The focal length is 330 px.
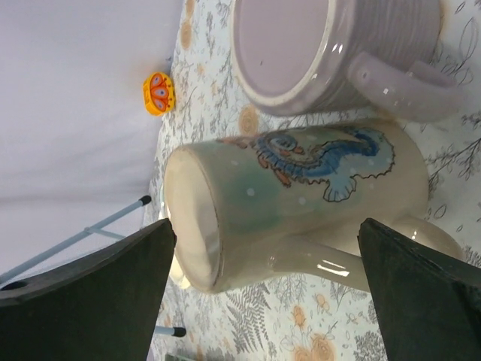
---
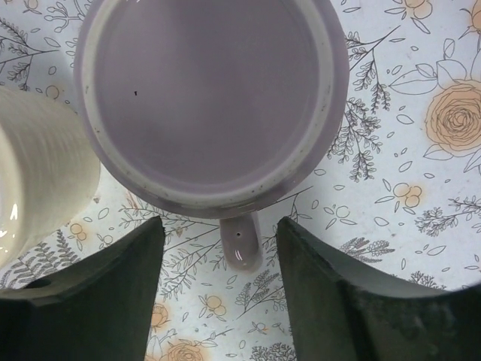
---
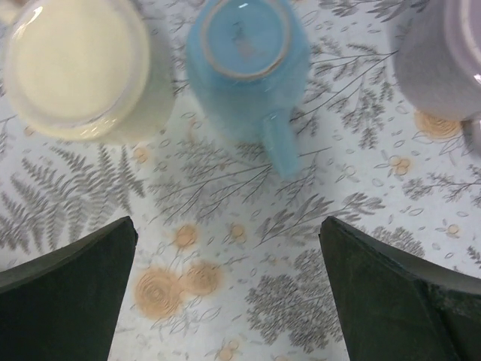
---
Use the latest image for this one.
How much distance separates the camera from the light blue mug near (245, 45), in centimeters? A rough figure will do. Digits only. 16
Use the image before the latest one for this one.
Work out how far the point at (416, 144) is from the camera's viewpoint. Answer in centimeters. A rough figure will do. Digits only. 20
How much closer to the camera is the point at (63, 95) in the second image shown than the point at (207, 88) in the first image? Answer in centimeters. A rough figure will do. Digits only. 23
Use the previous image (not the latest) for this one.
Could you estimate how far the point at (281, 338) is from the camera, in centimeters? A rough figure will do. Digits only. 23
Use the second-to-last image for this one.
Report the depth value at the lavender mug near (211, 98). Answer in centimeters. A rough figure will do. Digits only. 12
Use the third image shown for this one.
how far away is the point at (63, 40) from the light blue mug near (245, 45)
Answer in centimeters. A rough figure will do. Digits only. 12
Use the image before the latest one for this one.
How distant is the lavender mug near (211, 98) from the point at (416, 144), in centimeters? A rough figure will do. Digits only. 14
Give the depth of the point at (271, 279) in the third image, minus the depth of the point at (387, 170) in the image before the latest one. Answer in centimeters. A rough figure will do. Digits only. 7
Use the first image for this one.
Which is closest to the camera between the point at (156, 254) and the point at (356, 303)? point at (156, 254)
